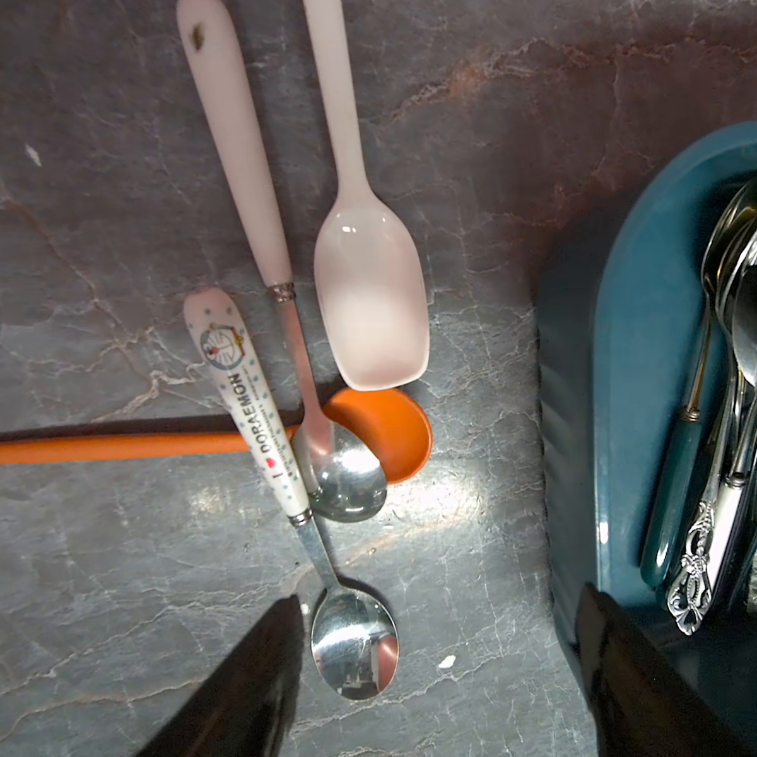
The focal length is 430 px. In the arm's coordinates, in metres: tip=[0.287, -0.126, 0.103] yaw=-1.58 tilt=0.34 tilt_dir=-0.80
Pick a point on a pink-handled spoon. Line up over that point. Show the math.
Pink-handled spoon: pixel (351, 481)
Going straight down, the gripper lands at: (394, 466)
Offset right in the picture ≈ -0.017 m
Offset up in the picture ≈ -0.004 m
Picture right, in the arm's axes = (cos(yaw), sin(yaw)) = (cos(-1.58), sin(-1.58)) = (-0.009, -1.000)
Picture up, in the arm's axes = (-sin(yaw), cos(yaw)) = (1.000, -0.009)
Move = offset right × picture right + offset up × picture up = -0.017 × (-0.009, -1.000) + (-0.004) × (1.000, -0.009) = (-0.004, 0.017) m
Goal = tip + move = (0.287, -0.126) + (-0.004, 0.017) = (0.283, -0.109) m
Length of the move = √((-0.004)² + 0.017²) = 0.017 m
Lined up already (within 0.02 m)? 0.017 < 0.02, so yes
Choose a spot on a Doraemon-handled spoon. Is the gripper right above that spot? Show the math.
Doraemon-handled spoon: pixel (252, 400)
Going straight down, the gripper lands at: (394, 466)
Offset right in the picture ≈ -0.048 m
Offset up in the picture ≈ 0.032 m
Picture right, in the arm's axes = (cos(yaw), sin(yaw)) = (cos(-1.58), sin(-1.58)) = (-0.009, -1.000)
Picture up, in the arm's axes = (-sin(yaw), cos(yaw)) = (1.000, -0.009)
Move = offset right × picture right + offset up × picture up = -0.048 × (-0.009, -1.000) + 0.032 × (1.000, -0.009) = (0.032, 0.048) m
Goal = tip + move = (0.287, -0.126) + (0.032, 0.048) = (0.319, -0.078) m
Length of the move = √(0.032² + 0.048²) = 0.058 m
Lined up (within 0.02 m)? 0.058 ≥ 0.02, so no
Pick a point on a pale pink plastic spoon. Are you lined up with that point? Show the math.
Pale pink plastic spoon: pixel (371, 309)
Going straight down, the gripper lands at: (394, 466)
Offset right in the picture ≈ -0.008 m
Offset up in the picture ≈ 0.057 m
Picture right, in the arm's axes = (cos(yaw), sin(yaw)) = (cos(-1.58), sin(-1.58)) = (-0.009, -1.000)
Picture up, in the arm's axes = (-sin(yaw), cos(yaw)) = (1.000, -0.009)
Move = offset right × picture right + offset up × picture up = -0.008 × (-0.009, -1.000) + 0.057 × (1.000, -0.009) = (0.057, 0.007) m
Goal = tip + move = (0.287, -0.126) + (0.057, 0.007) = (0.344, -0.119) m
Length of the move = √(0.057² + 0.007²) = 0.057 m
Lined up (within 0.02 m)? 0.057 ≥ 0.02, so no
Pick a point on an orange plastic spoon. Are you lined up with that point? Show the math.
Orange plastic spoon: pixel (103, 444)
Going straight down, the gripper lands at: (394, 466)
Offset right in the picture ≈ -0.101 m
Offset up in the picture ≈ 0.015 m
Picture right, in the arm's axes = (cos(yaw), sin(yaw)) = (cos(-1.58), sin(-1.58)) = (-0.009, -1.000)
Picture up, in the arm's axes = (-sin(yaw), cos(yaw)) = (1.000, -0.009)
Move = offset right × picture right + offset up × picture up = -0.101 × (-0.009, -1.000) + 0.015 × (1.000, -0.009) = (0.016, 0.101) m
Goal = tip + move = (0.287, -0.126) + (0.016, 0.101) = (0.303, -0.025) m
Length of the move = √(0.016² + 0.101²) = 0.102 m
Lined up (within 0.02 m)? 0.102 ≥ 0.02, so no
